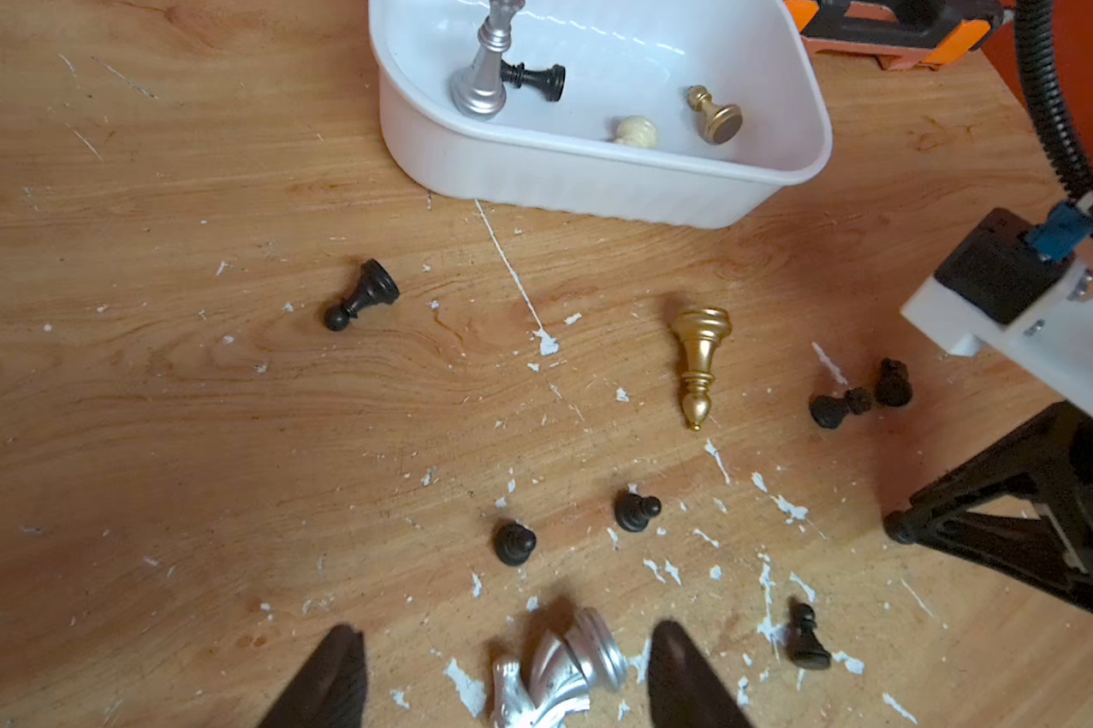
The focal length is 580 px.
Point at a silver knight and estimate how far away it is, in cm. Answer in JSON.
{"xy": [554, 673], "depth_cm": 20.8}
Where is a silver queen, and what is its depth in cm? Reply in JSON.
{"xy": [496, 49], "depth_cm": 28.8}
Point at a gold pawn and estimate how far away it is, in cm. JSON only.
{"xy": [715, 115], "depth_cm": 35.7}
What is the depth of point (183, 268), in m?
0.244
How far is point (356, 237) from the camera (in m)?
0.275
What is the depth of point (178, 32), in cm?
29.1
